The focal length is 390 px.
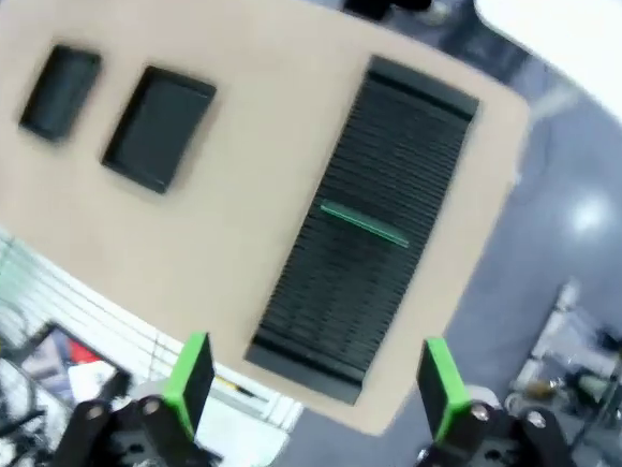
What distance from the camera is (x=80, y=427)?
7.5cm

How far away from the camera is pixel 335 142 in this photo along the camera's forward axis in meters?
0.57

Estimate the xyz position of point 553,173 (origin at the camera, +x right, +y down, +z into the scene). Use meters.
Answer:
(1.066, -0.265, 1.435)

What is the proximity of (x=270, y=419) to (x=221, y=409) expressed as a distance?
101 mm

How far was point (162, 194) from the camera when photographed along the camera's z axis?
1.789 feet

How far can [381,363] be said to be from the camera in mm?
562

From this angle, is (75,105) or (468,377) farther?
(468,377)

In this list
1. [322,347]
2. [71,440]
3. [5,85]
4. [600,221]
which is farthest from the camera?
[600,221]

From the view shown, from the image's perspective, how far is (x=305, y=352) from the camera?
543 millimetres

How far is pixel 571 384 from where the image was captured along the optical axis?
4.485 feet

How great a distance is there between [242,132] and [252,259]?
0.638 feet

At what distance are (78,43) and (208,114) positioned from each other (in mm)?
337

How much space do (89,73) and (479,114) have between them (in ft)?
2.25

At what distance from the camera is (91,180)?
1.897 feet

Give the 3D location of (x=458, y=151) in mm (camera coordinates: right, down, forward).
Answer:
(221, -122, 537)

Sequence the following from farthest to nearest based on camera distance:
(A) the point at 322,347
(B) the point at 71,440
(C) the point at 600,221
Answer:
(C) the point at 600,221 > (A) the point at 322,347 > (B) the point at 71,440

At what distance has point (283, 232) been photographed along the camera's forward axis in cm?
56.9

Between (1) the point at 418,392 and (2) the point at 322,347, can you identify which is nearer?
(2) the point at 322,347

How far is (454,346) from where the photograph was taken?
1.45m

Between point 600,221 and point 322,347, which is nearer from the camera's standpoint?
point 322,347

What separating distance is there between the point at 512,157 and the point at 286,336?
1.489ft

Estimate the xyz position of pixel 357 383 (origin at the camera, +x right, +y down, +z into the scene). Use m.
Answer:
(0.068, 0.218, 0.526)

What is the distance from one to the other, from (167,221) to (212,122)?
0.559ft
